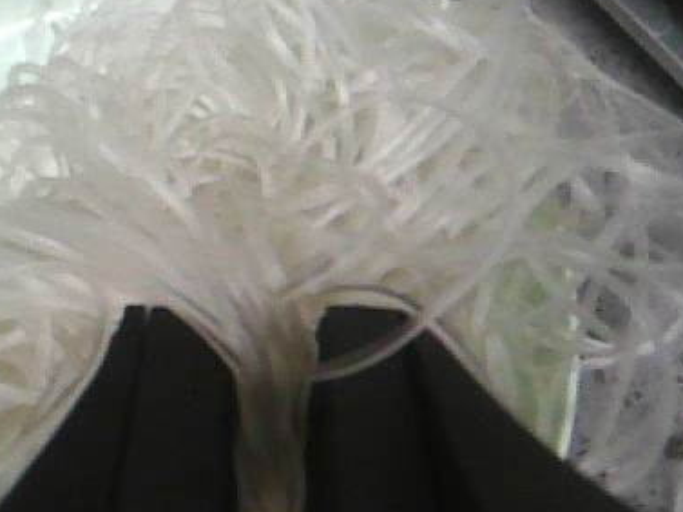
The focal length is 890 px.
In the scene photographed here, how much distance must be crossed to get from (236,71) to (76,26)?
6.4 centimetres

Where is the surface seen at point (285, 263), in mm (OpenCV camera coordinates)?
(-8, 1, 124)

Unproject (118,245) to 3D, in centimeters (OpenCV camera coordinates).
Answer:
(-3.3, -0.2, 12.9)

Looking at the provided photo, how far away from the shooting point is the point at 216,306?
11.7 cm

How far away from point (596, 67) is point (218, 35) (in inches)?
3.90

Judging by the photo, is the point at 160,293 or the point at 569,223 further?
the point at 569,223

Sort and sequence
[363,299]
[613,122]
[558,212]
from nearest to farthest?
[363,299], [558,212], [613,122]

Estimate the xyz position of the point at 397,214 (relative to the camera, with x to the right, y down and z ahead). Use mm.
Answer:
(8, -6, 136)

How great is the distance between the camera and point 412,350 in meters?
0.11

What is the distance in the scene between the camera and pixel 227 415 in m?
0.09

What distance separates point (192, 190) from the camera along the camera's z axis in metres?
0.13

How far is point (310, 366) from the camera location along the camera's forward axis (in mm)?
114

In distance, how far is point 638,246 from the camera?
19.3cm

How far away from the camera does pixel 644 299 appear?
195 millimetres

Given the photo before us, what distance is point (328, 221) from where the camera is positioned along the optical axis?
0.13 metres

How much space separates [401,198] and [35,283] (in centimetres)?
5.9

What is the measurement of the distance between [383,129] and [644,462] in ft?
0.29

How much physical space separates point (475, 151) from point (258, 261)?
0.143 ft

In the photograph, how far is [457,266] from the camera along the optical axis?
134 mm

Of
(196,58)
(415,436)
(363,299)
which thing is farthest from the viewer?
(196,58)

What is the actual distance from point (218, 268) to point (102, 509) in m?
0.05

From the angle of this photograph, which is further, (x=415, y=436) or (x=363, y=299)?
(x=363, y=299)

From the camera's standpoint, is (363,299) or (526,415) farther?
(526,415)
